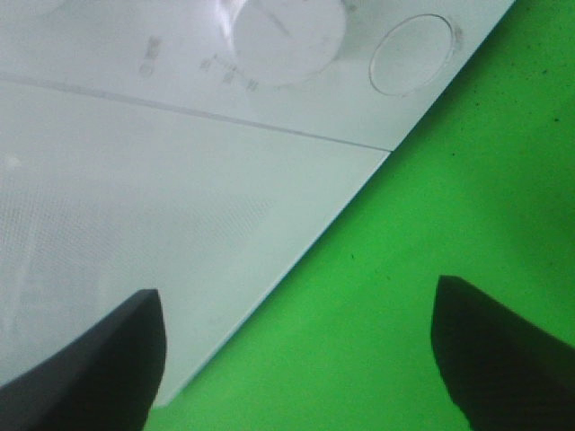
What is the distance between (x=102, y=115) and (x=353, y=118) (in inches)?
3.63

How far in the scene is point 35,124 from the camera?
14.7cm

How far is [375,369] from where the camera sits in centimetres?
23.1

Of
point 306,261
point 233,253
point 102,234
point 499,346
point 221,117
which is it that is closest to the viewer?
point 499,346

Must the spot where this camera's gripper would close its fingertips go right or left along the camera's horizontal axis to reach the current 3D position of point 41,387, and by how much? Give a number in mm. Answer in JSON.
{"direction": "left", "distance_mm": 37}

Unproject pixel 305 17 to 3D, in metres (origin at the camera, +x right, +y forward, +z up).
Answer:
(0.005, 0.124, 0.050)

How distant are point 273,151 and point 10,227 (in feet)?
0.352

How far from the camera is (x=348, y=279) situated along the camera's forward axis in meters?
0.259

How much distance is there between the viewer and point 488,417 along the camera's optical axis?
8.8cm

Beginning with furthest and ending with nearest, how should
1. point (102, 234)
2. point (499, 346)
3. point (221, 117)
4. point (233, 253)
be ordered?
point (233, 253), point (102, 234), point (221, 117), point (499, 346)

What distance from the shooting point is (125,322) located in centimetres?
10.3

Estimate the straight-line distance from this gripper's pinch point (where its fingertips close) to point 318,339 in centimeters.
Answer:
16.2

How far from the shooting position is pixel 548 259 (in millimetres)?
168

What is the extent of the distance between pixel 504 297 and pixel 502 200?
0.128 feet

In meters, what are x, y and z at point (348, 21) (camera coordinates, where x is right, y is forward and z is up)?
(0.019, 0.144, 0.057)

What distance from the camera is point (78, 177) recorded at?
0.553ft

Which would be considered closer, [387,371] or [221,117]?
[221,117]

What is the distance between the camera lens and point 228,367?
35.6 centimetres

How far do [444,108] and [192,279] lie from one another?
0.157 meters

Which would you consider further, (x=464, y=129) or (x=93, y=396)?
(x=464, y=129)

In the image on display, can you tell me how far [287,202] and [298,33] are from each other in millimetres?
99

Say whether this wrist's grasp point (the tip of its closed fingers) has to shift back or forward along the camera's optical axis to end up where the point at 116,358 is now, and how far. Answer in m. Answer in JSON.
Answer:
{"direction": "back", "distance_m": 0.021}

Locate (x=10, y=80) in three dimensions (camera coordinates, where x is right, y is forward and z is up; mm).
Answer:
(-82, 133, 35)

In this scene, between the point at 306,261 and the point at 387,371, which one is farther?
the point at 306,261

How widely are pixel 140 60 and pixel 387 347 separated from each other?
0.575ft

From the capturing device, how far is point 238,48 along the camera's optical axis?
12.8 centimetres

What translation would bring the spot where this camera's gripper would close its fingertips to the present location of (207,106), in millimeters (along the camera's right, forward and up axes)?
(-28, 37, 64)
